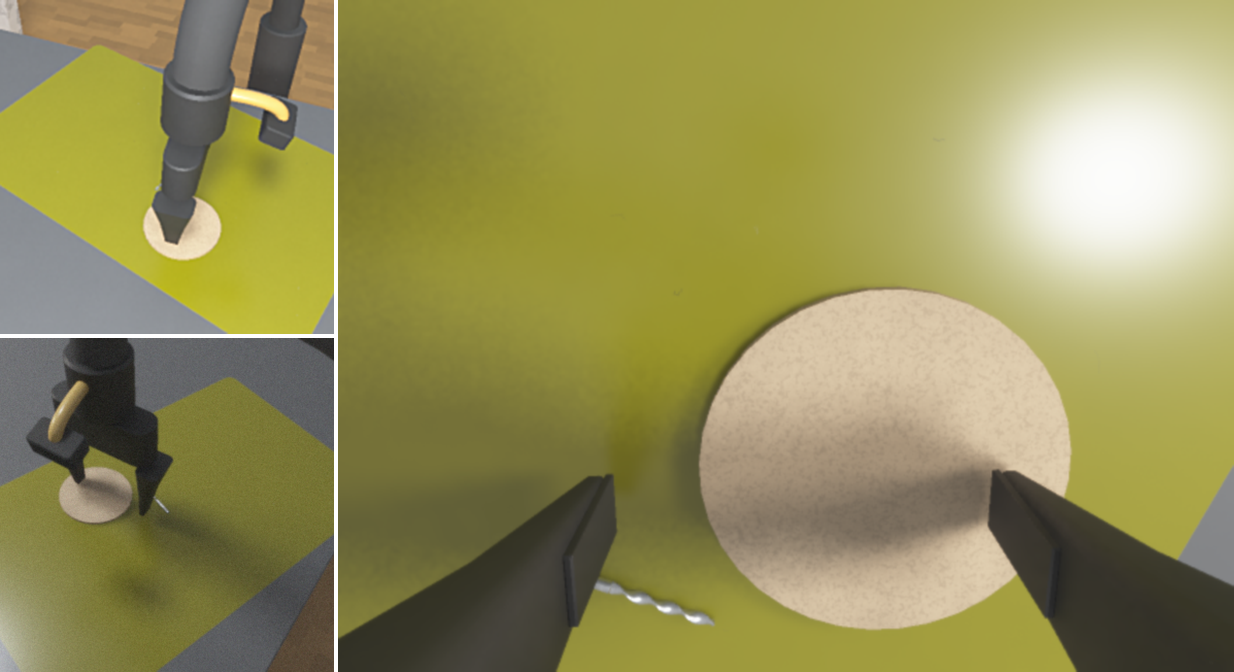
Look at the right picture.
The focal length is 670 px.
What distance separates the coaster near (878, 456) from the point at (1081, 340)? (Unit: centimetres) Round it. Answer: Best guess: 6 cm.
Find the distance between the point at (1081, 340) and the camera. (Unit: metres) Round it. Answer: Maybe 0.18 m.
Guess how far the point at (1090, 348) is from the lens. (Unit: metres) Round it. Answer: Estimated at 0.18 m.
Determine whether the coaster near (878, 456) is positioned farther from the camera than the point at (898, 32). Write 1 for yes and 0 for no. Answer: 1
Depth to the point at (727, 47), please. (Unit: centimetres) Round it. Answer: Roughly 16 cm.
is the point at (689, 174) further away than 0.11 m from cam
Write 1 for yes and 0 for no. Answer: 1
